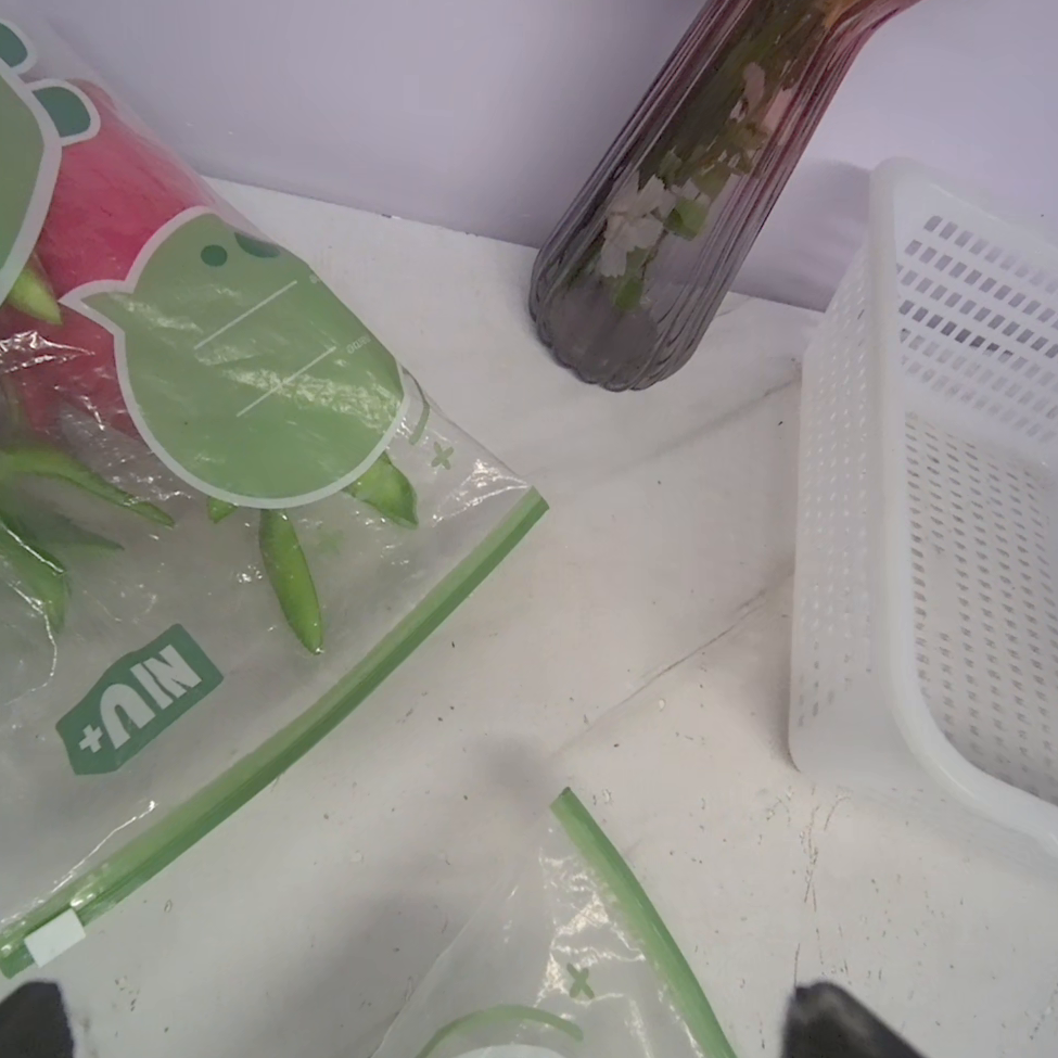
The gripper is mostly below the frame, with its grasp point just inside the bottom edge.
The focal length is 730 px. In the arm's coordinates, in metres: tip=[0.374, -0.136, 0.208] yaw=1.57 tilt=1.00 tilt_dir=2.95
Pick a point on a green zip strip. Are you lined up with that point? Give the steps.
Green zip strip: at (124, 872)
Spot straight below the gripper: (293, 1037)
Gap right in the image ≈ -0.059 m
Gap up in the image ≈ 0.041 m
Image right, in the arm's axes = (cos(yaw), sin(yaw)) = (cos(1.57), sin(1.57)) = (0.001, 1.000)
Image up, in the arm's axes = (-sin(yaw), cos(yaw)) = (-1.000, 0.001)
Move = gap right × image right + gap up × image up = -0.059 × (0.001, 1.000) + 0.041 × (-1.000, 0.001) = (-0.041, -0.059) m
Target = tip + move = (0.374, -0.136) + (-0.041, -0.059) = (0.333, -0.195) m
Length of the move = √((-0.041)² + (-0.059)²) = 0.072 m
Lined up (within 0.02 m)? 0.072 ≥ 0.02, so no
